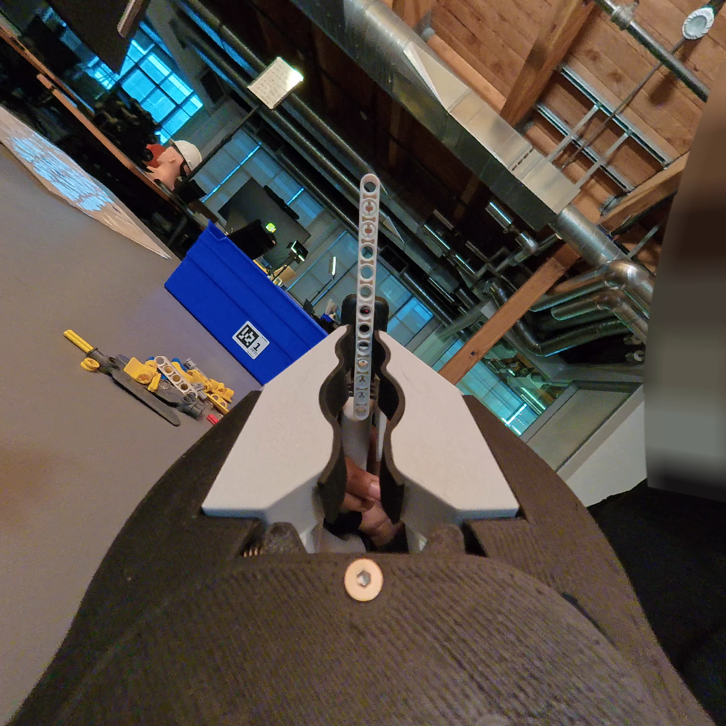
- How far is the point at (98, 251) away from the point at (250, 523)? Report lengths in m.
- ~0.40 m
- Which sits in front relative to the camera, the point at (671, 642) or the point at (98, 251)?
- The point at (671, 642)
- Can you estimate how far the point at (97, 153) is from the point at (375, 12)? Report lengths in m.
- ~2.17 m
